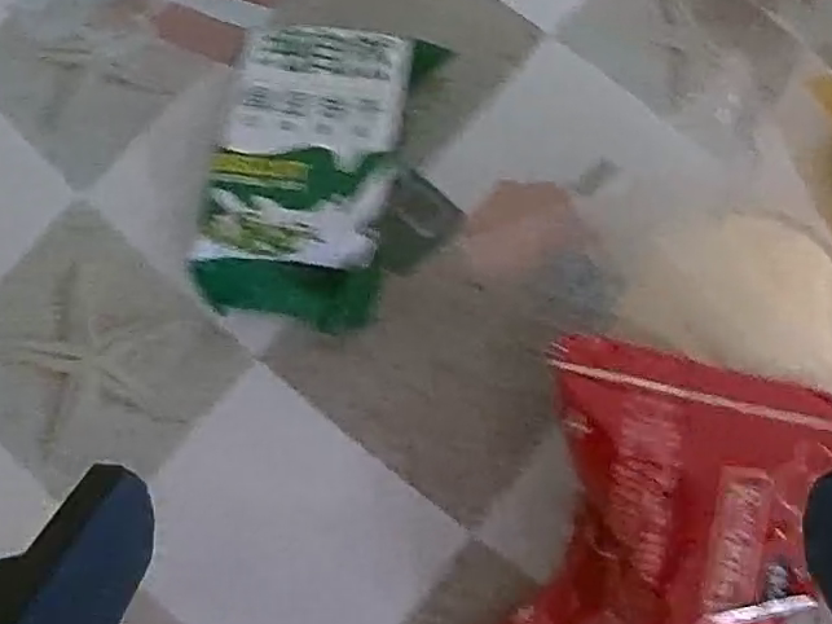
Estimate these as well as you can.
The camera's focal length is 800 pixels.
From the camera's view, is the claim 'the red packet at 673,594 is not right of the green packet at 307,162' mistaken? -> Yes
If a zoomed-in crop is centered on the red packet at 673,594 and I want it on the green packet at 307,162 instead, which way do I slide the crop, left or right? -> Left
